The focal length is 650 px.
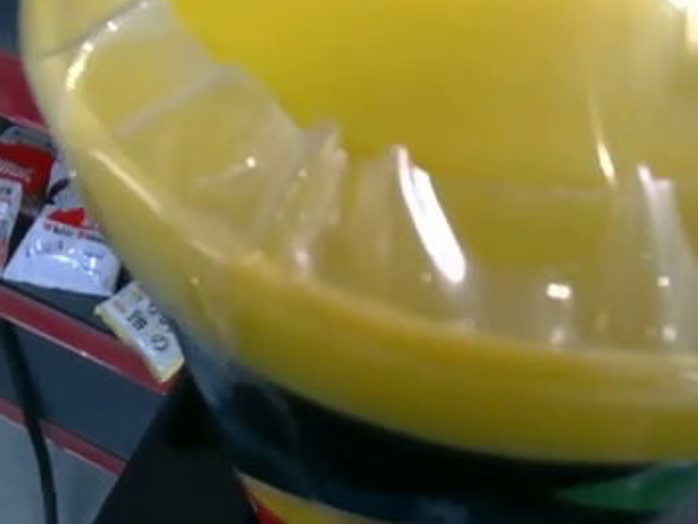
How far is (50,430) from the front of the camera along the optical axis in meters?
1.101

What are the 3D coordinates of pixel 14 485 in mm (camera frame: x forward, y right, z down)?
(1102, -570, 382)

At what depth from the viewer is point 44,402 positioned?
1.108 metres

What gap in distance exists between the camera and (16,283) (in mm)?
780

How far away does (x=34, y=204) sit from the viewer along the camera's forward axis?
820mm

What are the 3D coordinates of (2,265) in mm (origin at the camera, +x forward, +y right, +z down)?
(787, -418, 6)

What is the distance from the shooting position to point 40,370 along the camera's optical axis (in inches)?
44.72

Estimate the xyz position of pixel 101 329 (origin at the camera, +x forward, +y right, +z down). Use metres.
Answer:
(0.759, -0.288, 0.079)

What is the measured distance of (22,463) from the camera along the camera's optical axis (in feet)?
3.675

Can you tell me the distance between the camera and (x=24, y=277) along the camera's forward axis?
77.9cm

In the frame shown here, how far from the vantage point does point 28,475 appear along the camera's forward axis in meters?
1.110

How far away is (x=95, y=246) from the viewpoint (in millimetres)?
781
